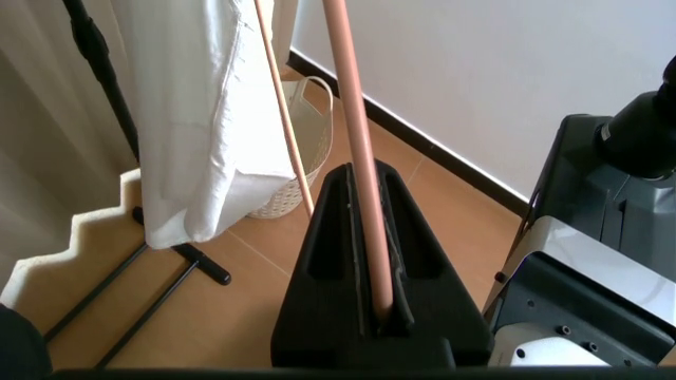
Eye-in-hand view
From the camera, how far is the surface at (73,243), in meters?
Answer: 1.049 meters.
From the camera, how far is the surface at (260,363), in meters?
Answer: 0.995 meters.
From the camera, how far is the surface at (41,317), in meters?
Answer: 0.929 meters.
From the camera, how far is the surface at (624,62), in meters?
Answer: 0.911 meters.
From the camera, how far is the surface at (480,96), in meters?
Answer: 1.200 meters.
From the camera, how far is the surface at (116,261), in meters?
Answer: 1.045 meters.
